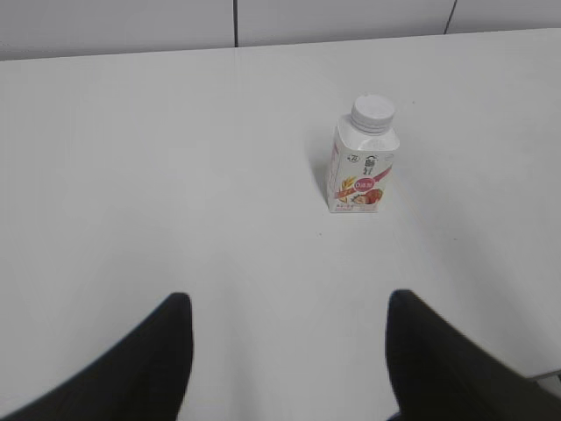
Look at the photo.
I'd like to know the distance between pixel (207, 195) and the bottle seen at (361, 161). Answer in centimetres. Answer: 17.5 cm
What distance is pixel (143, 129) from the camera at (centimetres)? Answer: 54.1 cm
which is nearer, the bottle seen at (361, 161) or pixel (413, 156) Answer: the bottle seen at (361, 161)
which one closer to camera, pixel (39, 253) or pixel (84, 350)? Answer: pixel (84, 350)
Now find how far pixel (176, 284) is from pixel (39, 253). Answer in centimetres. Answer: 13.5 cm
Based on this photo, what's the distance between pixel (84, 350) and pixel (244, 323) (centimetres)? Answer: 13.0 cm
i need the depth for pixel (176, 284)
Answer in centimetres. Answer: 39.4 cm
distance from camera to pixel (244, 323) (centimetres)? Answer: 37.1 cm
